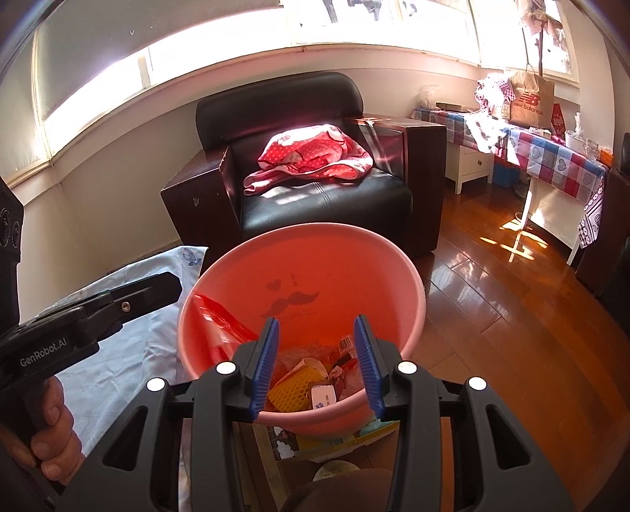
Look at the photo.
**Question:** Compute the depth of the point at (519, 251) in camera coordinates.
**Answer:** 86.7 centimeters from the camera.

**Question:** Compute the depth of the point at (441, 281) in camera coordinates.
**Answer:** 84.1 centimeters from the camera.

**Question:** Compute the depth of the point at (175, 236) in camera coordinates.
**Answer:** 132.2 centimeters from the camera.

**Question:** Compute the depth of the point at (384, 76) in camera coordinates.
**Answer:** 114.9 centimeters from the camera.

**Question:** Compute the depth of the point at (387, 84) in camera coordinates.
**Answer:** 119.1 centimeters from the camera.

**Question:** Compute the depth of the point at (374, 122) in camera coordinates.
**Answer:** 77.8 centimeters from the camera.

